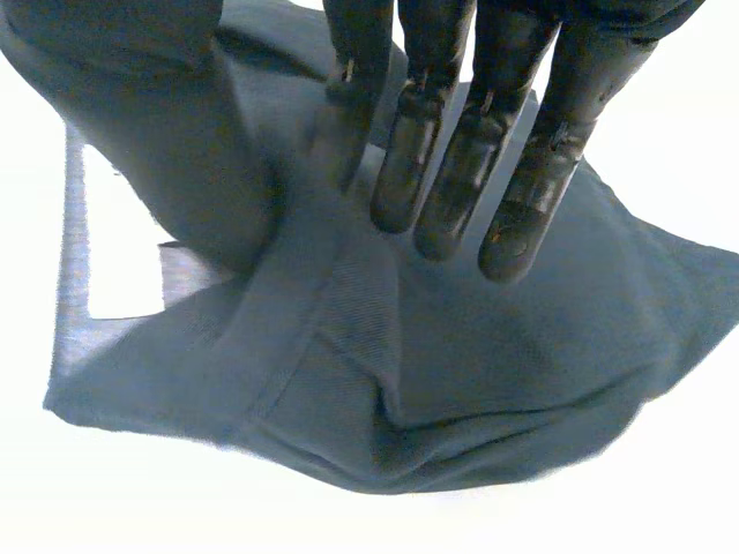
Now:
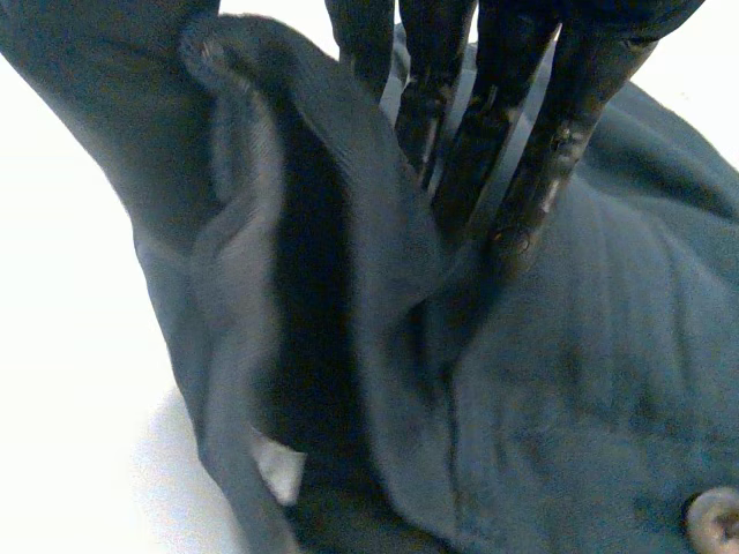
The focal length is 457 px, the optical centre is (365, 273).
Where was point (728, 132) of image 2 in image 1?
out of view
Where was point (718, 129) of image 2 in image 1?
out of view
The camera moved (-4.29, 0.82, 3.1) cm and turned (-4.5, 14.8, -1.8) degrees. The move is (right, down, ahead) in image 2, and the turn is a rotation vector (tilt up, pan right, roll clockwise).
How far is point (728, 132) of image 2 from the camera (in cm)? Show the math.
In image 1: out of view, so can't triangulate
Depth by eye: about 59.8 cm
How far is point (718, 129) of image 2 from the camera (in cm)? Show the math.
In image 1: out of view, so can't triangulate
Depth by eye: about 60.2 cm
